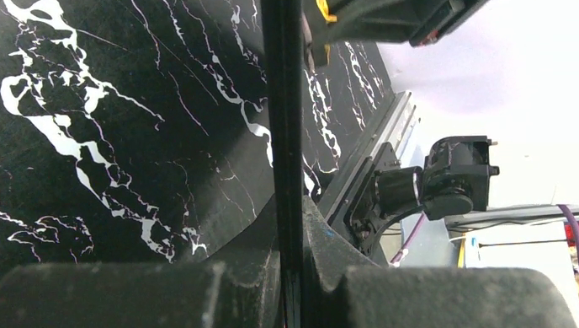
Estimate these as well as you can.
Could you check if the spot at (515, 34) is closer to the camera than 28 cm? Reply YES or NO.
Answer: NO
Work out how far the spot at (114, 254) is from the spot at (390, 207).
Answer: 34.0 cm
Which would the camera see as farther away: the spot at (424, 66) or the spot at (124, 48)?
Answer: the spot at (424, 66)
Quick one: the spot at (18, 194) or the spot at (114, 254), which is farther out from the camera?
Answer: the spot at (114, 254)
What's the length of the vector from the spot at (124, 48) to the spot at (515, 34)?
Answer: 60.5 cm
